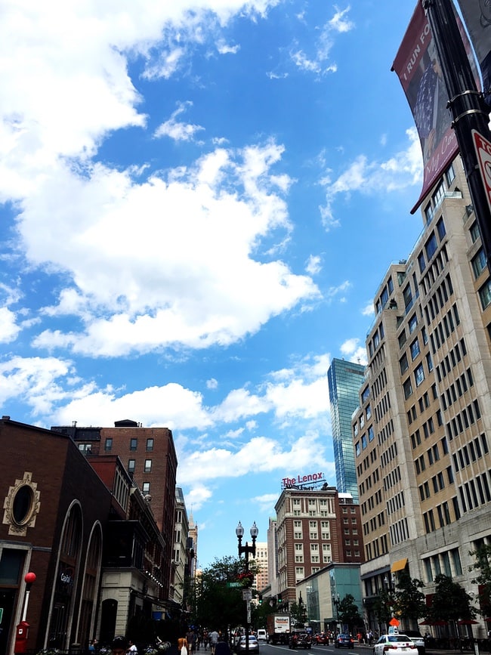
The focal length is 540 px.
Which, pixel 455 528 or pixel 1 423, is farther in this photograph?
pixel 455 528

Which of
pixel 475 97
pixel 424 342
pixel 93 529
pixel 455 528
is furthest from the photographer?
pixel 424 342

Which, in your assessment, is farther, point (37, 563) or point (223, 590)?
point (223, 590)

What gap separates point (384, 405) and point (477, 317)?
28.5 metres

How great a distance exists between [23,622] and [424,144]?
18.4 meters

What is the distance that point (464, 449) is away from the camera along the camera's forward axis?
4866cm

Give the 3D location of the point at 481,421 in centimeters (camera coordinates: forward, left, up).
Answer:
(4528, -1991, -790)

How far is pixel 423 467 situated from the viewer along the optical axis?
200 ft

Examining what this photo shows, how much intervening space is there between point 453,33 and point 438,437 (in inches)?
2060

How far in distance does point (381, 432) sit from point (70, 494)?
51.8 metres

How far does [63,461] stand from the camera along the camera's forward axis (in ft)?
99.6

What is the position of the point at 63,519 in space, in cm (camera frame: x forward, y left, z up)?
(3089, 1045, -1104)

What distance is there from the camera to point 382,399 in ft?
242

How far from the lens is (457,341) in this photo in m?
50.1

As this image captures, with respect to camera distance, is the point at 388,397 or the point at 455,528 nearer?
the point at 455,528

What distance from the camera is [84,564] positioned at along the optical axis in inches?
1425

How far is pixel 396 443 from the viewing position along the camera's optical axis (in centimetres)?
6706

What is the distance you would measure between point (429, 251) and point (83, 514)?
43.6 m

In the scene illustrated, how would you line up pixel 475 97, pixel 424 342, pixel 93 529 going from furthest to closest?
pixel 424 342 → pixel 93 529 → pixel 475 97

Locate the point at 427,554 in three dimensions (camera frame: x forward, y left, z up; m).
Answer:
(56.47, -19.19, -23.84)

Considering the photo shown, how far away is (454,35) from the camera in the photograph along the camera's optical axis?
391 inches

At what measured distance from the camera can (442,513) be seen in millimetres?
55156

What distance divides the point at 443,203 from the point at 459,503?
2886 cm
